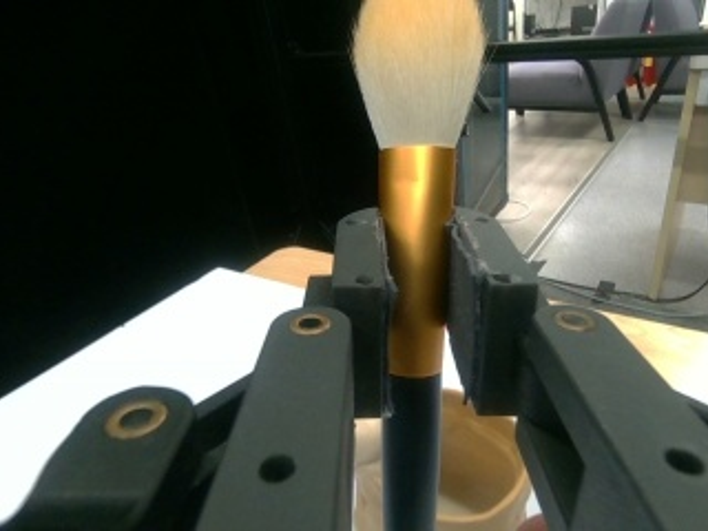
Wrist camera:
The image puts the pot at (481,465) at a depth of 23.3 centimeters.
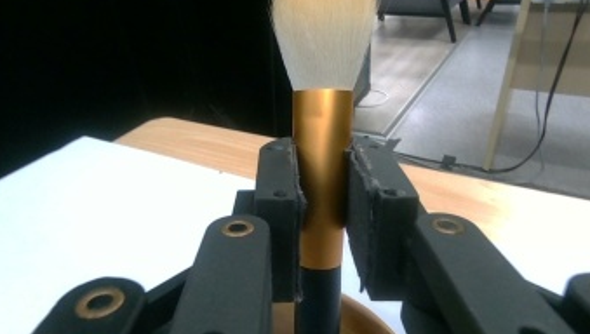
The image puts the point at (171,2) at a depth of 118.5 centimeters.
